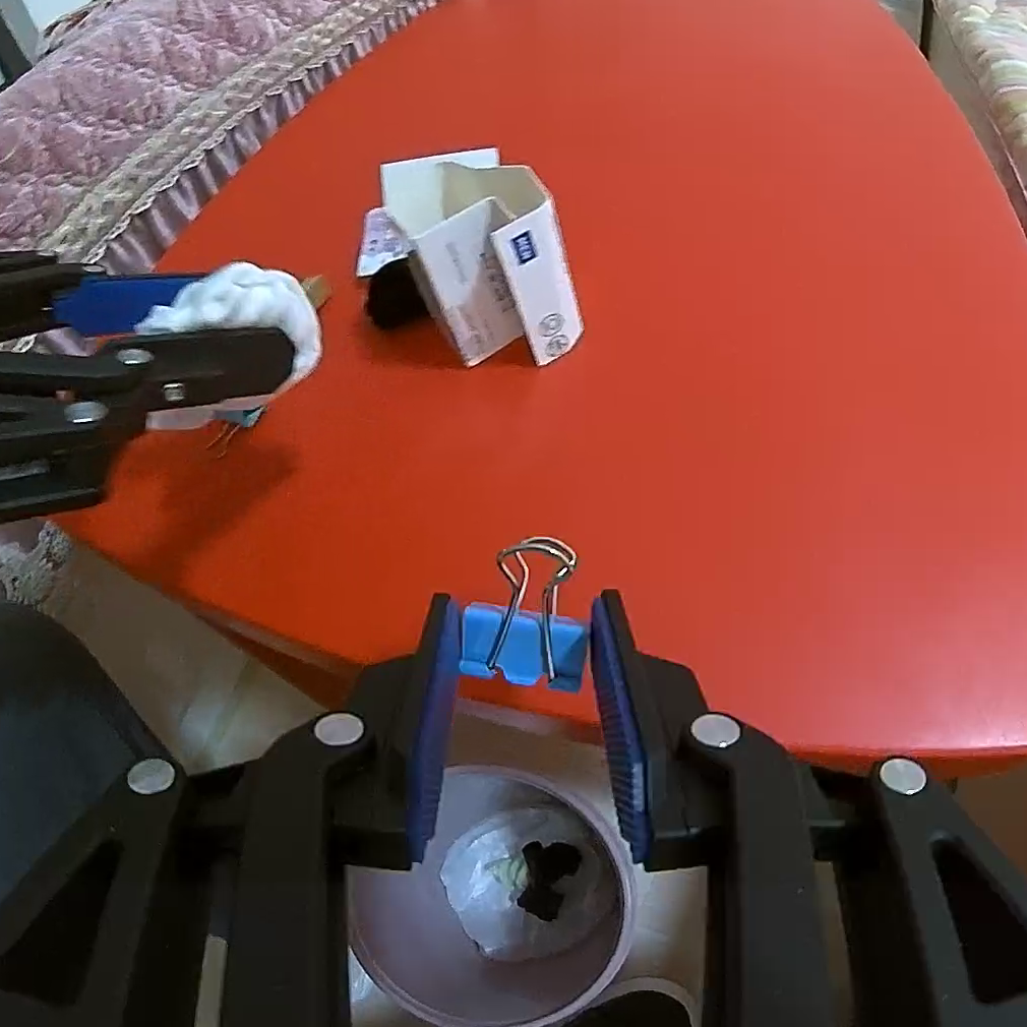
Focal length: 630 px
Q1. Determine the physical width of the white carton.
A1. 0.051 metres.

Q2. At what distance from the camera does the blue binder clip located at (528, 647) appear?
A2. 0.123 metres.

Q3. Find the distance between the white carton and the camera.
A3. 0.206 metres.

